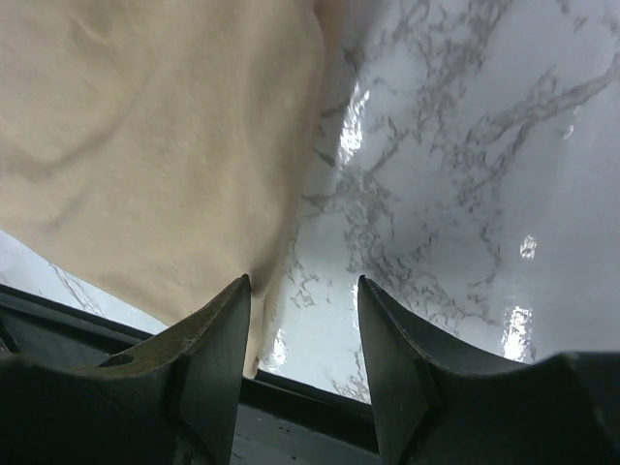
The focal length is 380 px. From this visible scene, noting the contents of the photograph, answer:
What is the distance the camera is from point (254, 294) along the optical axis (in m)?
0.174

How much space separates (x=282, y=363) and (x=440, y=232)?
121 millimetres

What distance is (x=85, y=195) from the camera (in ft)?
0.598

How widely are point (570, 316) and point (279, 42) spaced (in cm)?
12.7

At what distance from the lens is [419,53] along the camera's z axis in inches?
4.17

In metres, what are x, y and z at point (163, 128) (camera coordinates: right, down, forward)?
(-0.057, -0.041, 0.148)

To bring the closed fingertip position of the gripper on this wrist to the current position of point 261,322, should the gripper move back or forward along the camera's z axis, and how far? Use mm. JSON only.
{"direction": "forward", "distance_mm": 38}

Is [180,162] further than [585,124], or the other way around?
[180,162]

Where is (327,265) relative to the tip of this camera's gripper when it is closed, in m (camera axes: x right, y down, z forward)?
(0.010, -0.007, 0.010)

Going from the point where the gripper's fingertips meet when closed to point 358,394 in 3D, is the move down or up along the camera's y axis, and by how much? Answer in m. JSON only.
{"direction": "down", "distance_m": 0.061}

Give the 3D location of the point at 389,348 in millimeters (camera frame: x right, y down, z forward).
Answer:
(20, 28, 93)

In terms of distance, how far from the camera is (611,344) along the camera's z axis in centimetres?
12.2

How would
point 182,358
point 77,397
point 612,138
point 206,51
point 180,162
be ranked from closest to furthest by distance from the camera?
1. point 77,397
2. point 182,358
3. point 612,138
4. point 206,51
5. point 180,162

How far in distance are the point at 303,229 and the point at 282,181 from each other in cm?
2.6

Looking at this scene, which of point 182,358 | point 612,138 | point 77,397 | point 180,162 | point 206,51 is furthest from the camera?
point 180,162

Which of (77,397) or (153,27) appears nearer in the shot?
(77,397)

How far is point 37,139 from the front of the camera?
0.186 m

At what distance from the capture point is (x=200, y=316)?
104 mm

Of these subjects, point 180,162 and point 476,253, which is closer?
point 476,253

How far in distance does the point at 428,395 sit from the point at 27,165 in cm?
22.3

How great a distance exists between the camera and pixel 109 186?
0.567 feet

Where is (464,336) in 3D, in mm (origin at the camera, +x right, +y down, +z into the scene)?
(61, 40, 146)

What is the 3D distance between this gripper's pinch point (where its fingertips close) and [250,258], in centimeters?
2.9

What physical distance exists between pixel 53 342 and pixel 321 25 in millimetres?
368

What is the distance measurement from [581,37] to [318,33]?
0.216ft

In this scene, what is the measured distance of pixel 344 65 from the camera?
0.116 metres

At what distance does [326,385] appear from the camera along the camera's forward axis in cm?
20.0
